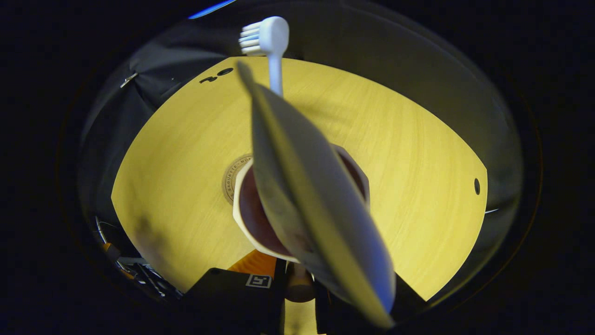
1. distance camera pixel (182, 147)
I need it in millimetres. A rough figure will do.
approximately 228 millimeters
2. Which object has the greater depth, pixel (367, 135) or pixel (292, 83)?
pixel (292, 83)
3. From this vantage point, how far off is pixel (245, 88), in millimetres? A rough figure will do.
approximately 277 millimeters
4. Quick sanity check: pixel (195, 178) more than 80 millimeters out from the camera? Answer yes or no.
yes
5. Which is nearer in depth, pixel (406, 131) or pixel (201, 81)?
pixel (406, 131)
